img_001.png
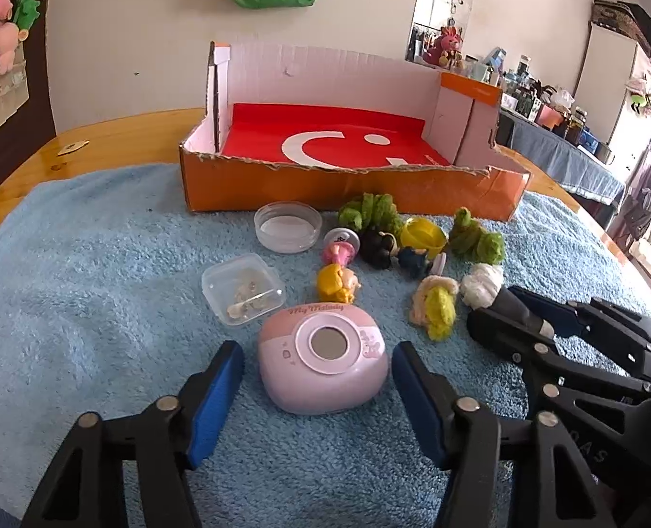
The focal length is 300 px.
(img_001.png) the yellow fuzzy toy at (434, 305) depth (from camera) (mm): 138
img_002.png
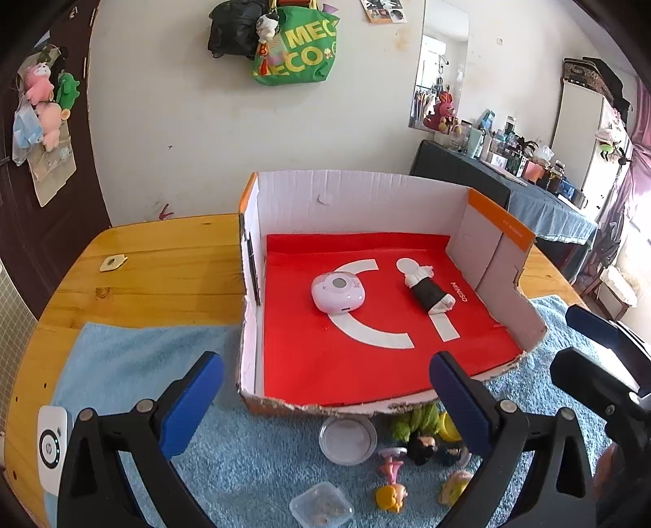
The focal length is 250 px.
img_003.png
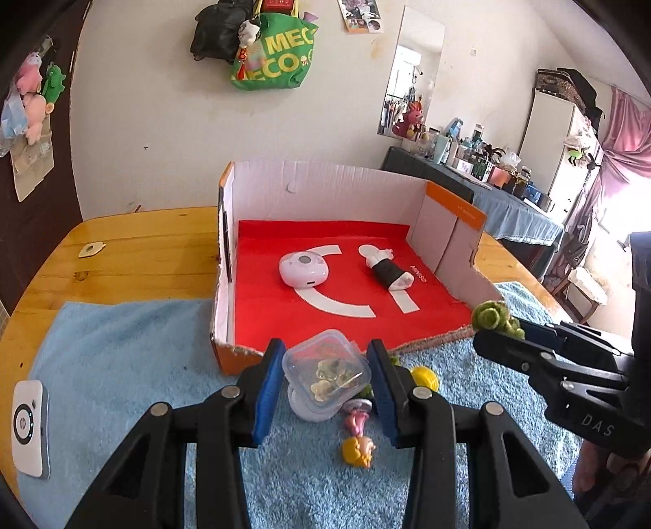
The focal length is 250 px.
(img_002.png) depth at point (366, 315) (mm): 247
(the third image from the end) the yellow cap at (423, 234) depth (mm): 184
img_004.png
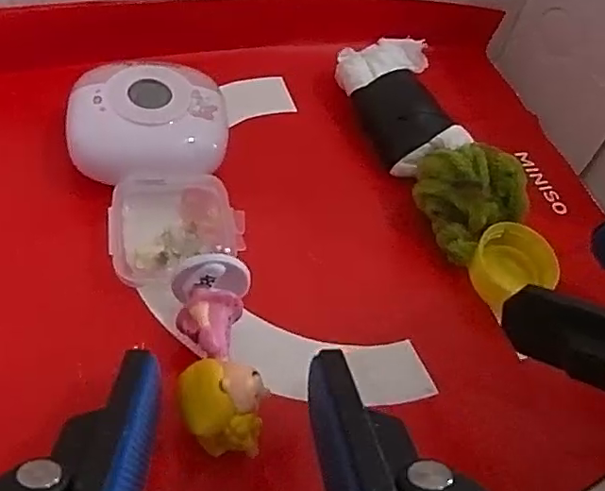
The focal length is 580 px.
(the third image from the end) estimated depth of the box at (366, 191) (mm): 280
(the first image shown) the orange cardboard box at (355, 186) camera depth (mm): 179
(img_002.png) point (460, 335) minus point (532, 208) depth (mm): -484
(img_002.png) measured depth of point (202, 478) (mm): 119
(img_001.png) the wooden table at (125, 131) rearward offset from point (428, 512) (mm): 253
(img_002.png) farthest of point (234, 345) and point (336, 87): point (336, 87)
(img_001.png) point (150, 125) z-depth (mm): 346
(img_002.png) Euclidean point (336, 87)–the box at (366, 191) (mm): 1028
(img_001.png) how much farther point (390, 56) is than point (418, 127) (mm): 729
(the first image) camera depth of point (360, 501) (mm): 80
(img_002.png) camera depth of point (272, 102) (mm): 920
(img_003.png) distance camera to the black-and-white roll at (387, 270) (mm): 288
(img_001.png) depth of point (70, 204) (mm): 181
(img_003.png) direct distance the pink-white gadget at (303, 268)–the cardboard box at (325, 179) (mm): 131
